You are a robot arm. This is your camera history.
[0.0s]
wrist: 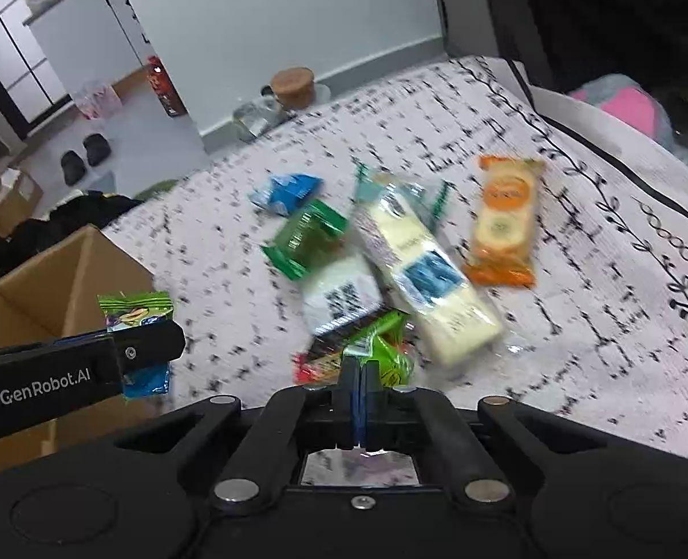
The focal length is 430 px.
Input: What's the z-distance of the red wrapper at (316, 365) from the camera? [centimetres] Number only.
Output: 26.3
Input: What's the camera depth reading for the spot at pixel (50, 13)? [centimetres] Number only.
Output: 161.9
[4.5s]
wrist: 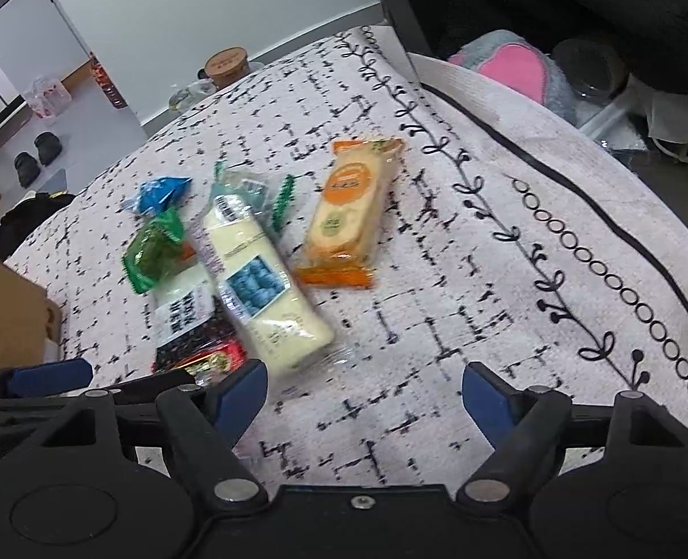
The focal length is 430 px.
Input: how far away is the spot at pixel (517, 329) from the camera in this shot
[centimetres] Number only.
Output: 20.6
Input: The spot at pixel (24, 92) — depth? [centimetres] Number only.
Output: 180.0
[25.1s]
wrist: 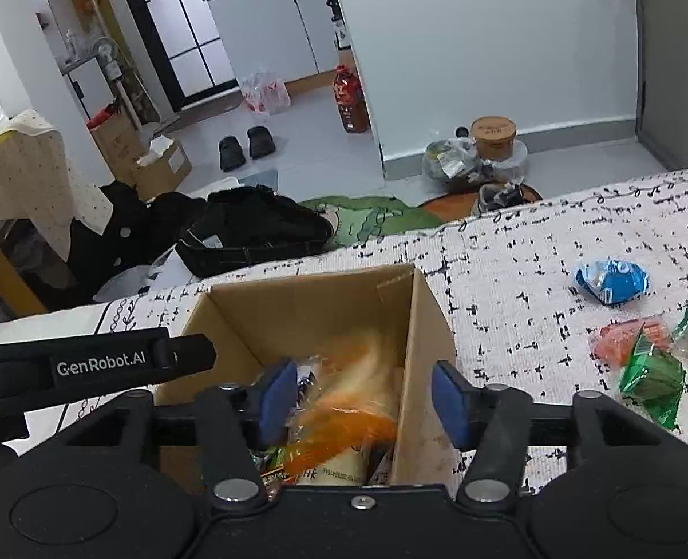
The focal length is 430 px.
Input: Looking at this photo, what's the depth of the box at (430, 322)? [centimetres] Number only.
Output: 23.8
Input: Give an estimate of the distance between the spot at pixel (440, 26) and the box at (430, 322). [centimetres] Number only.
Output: 116.6
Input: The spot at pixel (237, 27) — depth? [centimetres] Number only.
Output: 212.6
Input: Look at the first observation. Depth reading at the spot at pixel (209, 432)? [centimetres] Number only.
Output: 7.6
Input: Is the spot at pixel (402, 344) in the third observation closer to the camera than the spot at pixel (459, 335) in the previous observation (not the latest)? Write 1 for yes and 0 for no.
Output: 0
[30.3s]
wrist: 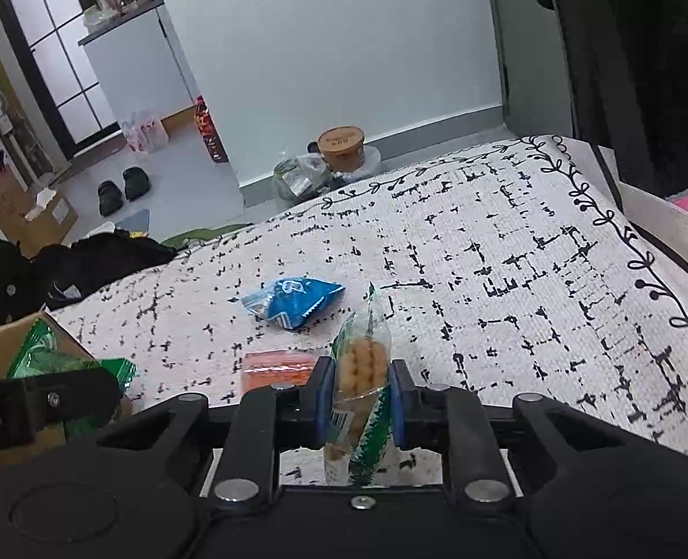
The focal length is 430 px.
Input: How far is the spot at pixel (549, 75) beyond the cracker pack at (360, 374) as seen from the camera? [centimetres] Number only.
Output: 85.5
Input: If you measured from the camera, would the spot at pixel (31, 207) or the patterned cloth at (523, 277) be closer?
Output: patterned cloth at (523, 277)
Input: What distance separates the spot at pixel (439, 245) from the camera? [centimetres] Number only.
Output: 29.8
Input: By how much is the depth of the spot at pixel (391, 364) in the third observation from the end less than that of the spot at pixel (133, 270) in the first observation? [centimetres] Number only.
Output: 9.7
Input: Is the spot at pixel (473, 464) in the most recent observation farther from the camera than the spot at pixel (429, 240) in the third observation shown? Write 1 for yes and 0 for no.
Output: 0
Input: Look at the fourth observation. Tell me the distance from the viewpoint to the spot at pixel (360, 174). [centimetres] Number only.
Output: 121.7
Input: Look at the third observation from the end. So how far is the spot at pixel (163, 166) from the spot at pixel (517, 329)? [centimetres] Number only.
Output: 34.2
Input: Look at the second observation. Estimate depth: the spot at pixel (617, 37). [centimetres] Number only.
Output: 20.5
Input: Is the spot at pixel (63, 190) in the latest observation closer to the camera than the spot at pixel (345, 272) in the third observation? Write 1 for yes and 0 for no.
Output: 0
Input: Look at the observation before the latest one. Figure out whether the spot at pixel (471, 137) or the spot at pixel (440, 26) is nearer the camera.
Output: spot at pixel (440, 26)
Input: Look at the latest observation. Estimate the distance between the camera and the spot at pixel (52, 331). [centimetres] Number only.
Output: 22.2
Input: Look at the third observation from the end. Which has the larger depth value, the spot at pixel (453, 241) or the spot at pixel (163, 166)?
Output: spot at pixel (163, 166)
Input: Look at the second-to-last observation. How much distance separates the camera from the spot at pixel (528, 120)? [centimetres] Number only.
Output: 125.6
